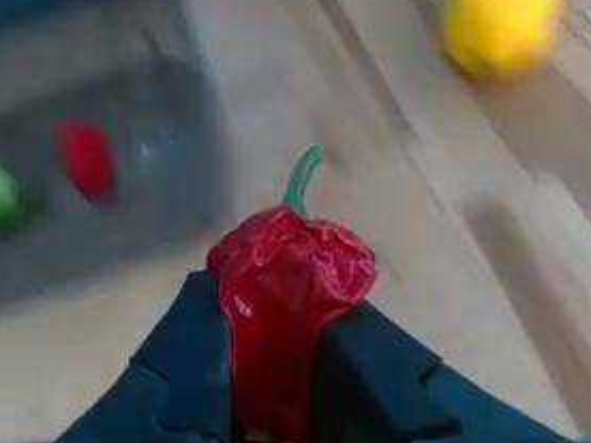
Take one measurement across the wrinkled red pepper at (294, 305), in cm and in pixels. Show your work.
True size ≈ 1.9 cm
Edges: (230, 317), (369, 292)
Size in the image = √((369 − 230)² + (317 − 292)²) = 141 px
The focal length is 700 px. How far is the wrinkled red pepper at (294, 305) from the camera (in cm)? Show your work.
Depth = focal length × true size ÷ size in the image = 700 × 1.9 ÷ 141 = 9.4 cm
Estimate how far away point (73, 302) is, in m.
0.314
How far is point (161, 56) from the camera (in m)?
0.386
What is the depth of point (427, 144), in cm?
31.4
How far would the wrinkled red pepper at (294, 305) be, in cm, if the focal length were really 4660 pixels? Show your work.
Depth = focal length × true size ÷ size in the image = 4660 × 1.9 ÷ 141 = 62.8 cm
